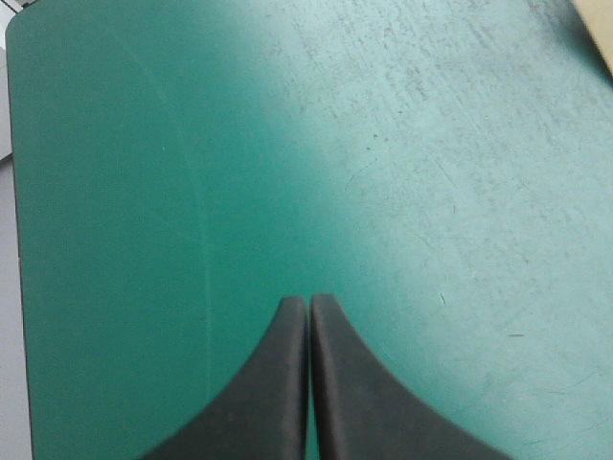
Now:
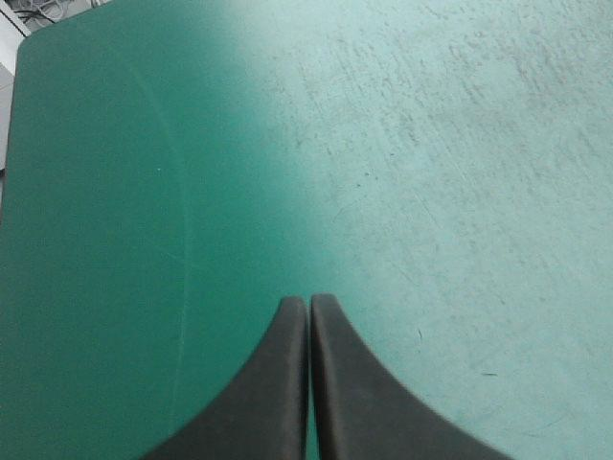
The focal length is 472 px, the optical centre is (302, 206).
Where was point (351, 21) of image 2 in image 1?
out of view
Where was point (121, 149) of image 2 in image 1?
[123, 131]
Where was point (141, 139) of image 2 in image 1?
[141, 118]
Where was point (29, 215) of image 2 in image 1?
[42, 207]
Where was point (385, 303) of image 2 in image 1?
[405, 270]
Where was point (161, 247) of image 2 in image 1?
[176, 230]
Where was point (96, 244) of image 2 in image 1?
[112, 232]
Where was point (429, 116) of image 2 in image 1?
[438, 66]
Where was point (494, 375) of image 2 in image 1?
[520, 334]
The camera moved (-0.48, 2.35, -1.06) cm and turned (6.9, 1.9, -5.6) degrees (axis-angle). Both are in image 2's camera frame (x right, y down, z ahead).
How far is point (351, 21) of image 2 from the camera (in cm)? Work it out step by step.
In image 1: out of view, so can't triangulate
Depth by eye ≈ 53.2 cm
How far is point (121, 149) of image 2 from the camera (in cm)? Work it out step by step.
In image 1: (123, 131)
Lens distortion: small
Without the rotation = (123, 131) rotated by (-6.9, -1.9, 5.6) degrees = (113, 170)
Shift in y = 170 - 149 = 21 px
Pixels from centre = 170 - 206 = -36 px
Depth = (focal length · move down - pixels from centre · move ahead) / shift = (472 · 2.35 - (-36) · (-1.06)) / 21 = (1109.2 - 38.16) / 21 = 1071.04 / 21 = 51.0 cm
